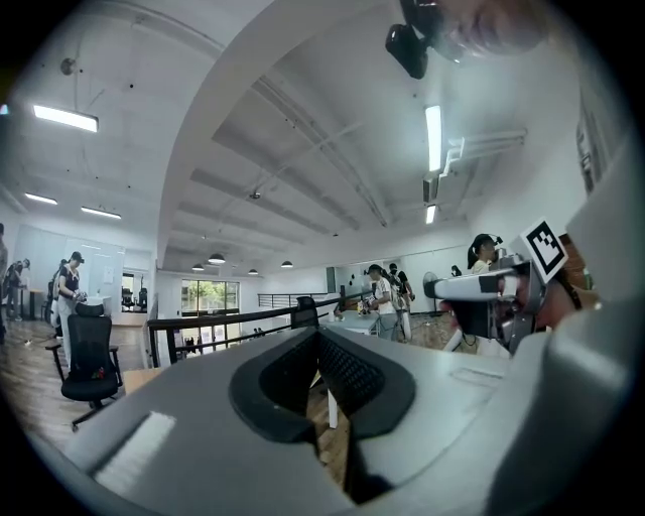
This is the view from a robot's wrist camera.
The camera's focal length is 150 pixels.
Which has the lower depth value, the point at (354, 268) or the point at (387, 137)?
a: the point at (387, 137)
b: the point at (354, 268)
a: the point at (387, 137)
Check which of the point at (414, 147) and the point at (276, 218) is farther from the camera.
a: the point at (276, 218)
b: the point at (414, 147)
a: the point at (276, 218)
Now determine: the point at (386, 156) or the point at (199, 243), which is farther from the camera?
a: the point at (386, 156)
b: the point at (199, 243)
b: the point at (199, 243)
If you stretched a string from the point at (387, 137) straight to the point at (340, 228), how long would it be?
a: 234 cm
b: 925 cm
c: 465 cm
c: 465 cm
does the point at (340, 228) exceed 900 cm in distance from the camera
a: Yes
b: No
b: No
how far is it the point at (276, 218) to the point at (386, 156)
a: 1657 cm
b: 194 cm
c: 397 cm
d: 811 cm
c: 397 cm
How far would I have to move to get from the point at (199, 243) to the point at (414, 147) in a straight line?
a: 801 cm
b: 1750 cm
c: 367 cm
a: 801 cm
